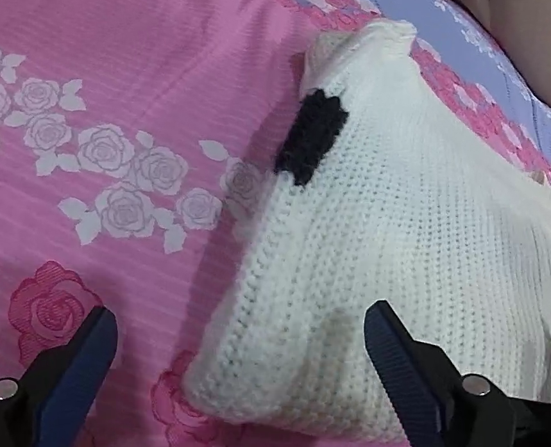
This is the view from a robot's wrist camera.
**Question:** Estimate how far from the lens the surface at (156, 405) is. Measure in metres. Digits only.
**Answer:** 0.122

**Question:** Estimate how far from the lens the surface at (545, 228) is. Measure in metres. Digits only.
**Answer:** 0.260

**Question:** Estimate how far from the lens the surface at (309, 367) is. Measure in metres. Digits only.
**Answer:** 0.123

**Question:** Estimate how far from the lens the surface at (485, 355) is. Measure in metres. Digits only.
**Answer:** 0.160

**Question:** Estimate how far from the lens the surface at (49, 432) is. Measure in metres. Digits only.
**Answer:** 0.062

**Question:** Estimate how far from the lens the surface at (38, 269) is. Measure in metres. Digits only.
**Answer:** 0.122

